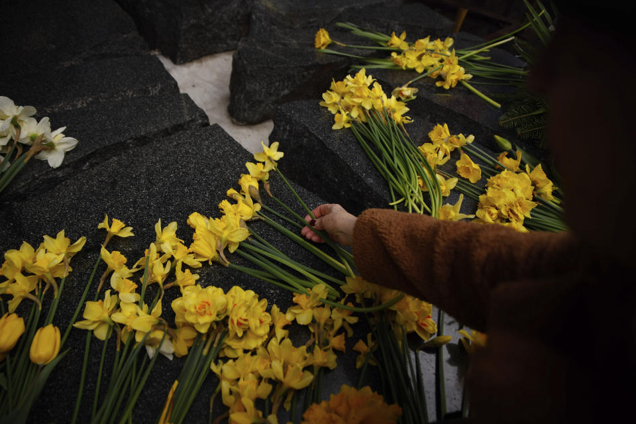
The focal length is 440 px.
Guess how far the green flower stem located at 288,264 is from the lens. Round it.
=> Approx. 79 cm.
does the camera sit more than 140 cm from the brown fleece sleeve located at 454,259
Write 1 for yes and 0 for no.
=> 0
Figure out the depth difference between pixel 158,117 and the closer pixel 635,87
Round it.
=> Approx. 73 cm.
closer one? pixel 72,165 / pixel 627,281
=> Pixel 627,281.
